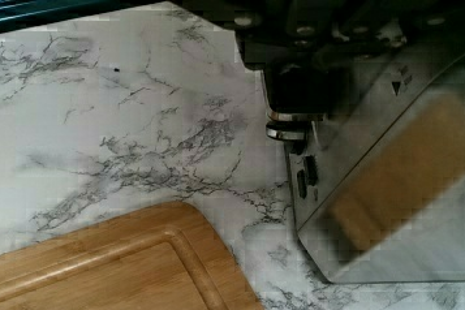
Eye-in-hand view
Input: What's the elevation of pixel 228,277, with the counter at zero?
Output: 1.8 cm
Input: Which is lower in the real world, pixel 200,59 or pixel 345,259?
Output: pixel 200,59
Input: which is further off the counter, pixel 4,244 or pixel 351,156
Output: pixel 351,156
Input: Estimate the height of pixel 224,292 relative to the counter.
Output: 1.8 cm
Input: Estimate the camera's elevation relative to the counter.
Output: 23.9 cm
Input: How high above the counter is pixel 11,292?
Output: 1.9 cm
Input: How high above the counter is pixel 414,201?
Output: 11.6 cm
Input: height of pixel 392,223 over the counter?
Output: 9.9 cm
